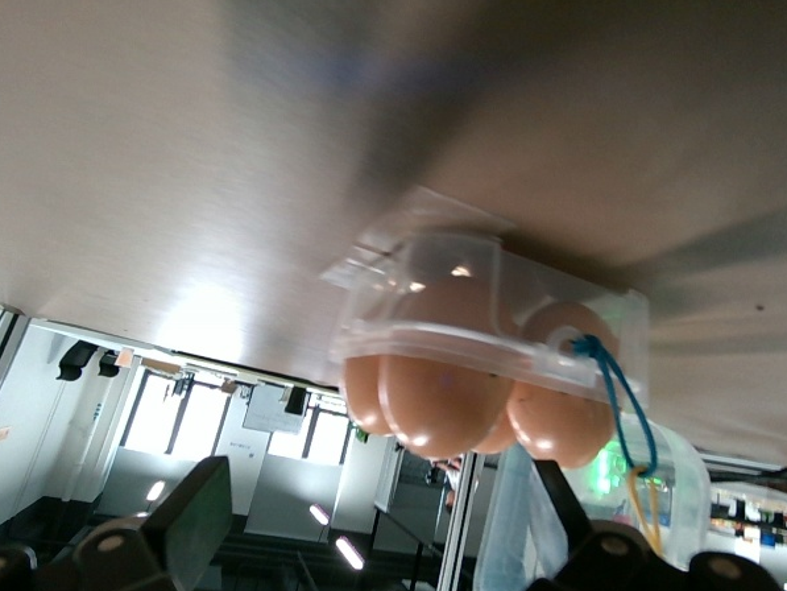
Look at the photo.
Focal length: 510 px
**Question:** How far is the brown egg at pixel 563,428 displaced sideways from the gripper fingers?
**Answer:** 5.8 cm right

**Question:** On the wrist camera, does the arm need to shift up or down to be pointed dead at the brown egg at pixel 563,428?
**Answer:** up

